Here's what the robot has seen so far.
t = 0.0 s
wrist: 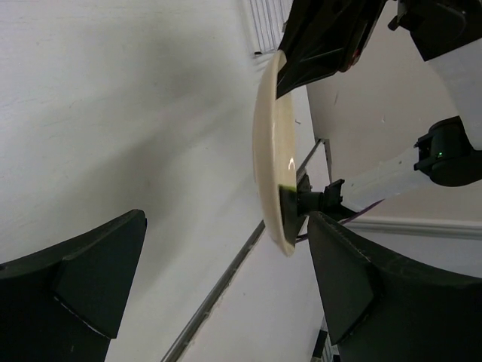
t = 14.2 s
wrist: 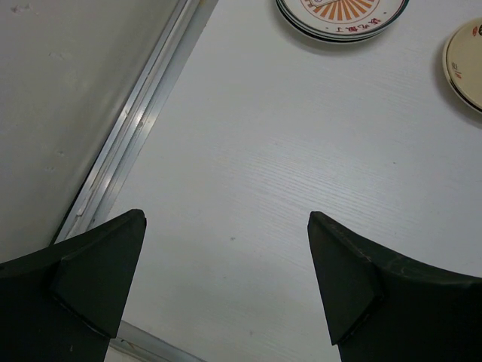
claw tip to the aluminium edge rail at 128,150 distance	27.8 centimetres
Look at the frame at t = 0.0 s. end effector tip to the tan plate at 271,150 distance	5.6 centimetres
